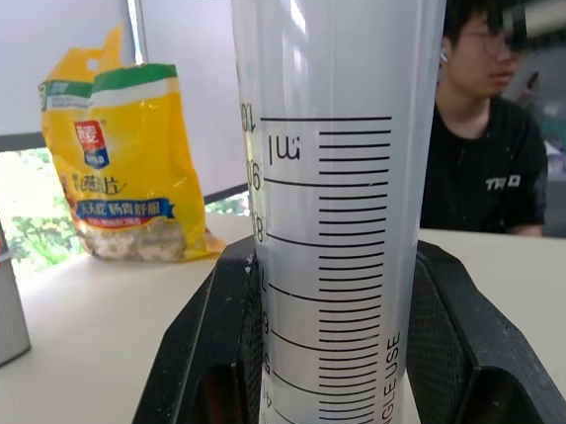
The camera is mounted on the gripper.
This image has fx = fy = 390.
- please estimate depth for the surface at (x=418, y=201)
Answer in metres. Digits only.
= 0.072
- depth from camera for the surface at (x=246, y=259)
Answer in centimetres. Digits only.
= 7.9
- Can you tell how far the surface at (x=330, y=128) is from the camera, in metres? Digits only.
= 0.063
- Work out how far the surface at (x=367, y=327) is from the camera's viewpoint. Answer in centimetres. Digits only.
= 7.4
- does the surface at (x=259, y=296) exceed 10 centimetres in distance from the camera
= Nope.
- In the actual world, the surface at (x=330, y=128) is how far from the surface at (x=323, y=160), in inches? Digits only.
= 0.2
